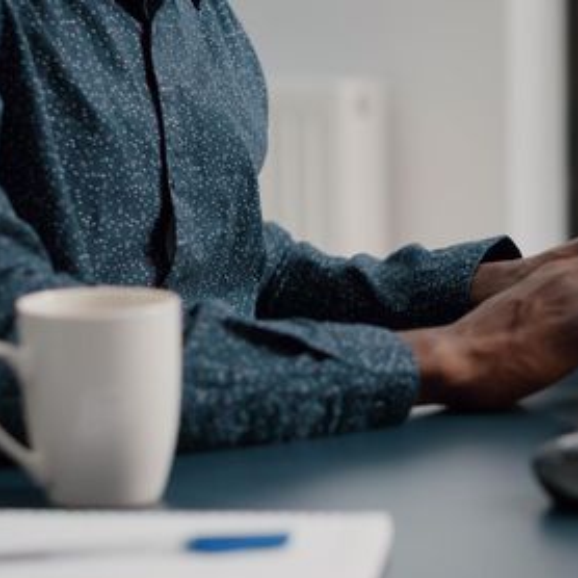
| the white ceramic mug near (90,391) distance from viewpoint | 132.1 centimeters |
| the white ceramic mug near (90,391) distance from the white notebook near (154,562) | 11.2 centimeters |
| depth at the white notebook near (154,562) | 124.7 centimeters |
